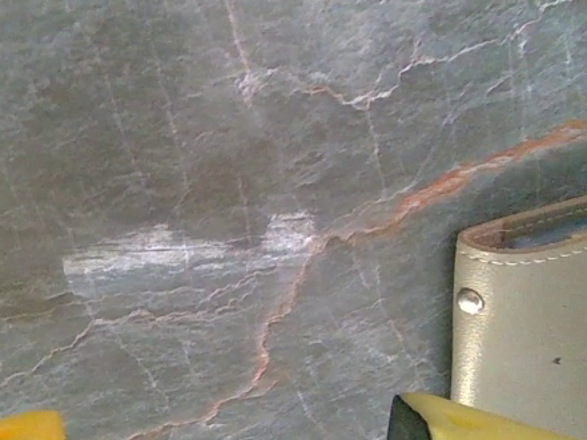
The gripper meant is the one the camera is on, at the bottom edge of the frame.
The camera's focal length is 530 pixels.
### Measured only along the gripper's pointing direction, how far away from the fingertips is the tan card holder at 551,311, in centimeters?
It's 4 cm.

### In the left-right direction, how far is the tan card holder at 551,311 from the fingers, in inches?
My estimate is 3 in right.

